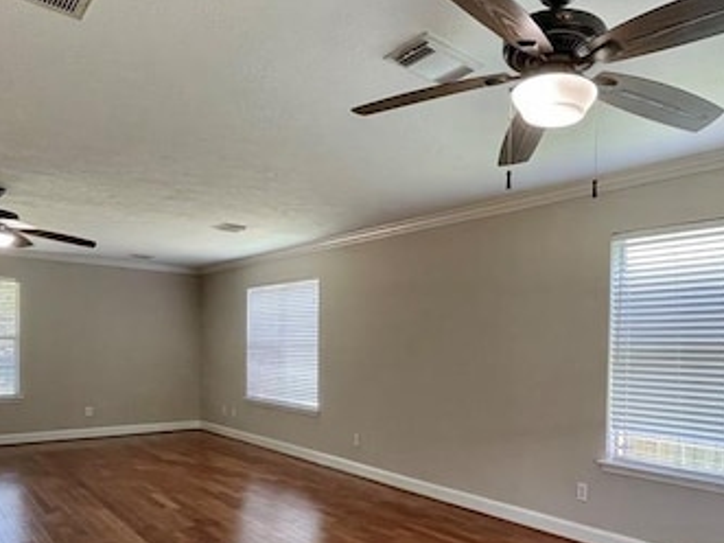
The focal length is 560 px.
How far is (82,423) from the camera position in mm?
8203

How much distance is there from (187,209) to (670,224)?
3877 millimetres

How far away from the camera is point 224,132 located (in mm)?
3381

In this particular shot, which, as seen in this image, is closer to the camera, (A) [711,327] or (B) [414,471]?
(A) [711,327]

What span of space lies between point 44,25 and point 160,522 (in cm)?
341

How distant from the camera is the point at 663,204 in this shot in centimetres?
341

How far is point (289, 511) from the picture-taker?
4543mm

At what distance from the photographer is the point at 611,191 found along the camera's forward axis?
3.71 m

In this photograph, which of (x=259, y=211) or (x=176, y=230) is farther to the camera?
(x=176, y=230)

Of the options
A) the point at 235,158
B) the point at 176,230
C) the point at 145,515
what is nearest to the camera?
the point at 235,158

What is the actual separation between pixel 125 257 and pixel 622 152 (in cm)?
690

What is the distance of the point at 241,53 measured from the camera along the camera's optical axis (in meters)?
2.50

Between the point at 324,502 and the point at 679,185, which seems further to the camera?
the point at 324,502

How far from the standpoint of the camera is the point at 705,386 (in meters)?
3.05

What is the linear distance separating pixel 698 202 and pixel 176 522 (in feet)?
14.2

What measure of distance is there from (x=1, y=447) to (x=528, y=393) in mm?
6790

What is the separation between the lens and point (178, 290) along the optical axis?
9.17 meters

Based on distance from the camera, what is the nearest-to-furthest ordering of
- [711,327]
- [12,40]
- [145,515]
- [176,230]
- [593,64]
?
[593,64]
[12,40]
[711,327]
[145,515]
[176,230]

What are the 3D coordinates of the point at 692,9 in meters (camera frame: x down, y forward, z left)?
(-0.65, 1.43, -0.85)

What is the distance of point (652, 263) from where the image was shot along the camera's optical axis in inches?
135

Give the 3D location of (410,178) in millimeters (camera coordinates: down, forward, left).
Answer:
(-609, 4031, -376)

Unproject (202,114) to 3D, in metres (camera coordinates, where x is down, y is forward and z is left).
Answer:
(-0.74, 3.16, 0.75)

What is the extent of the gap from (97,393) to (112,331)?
88 centimetres
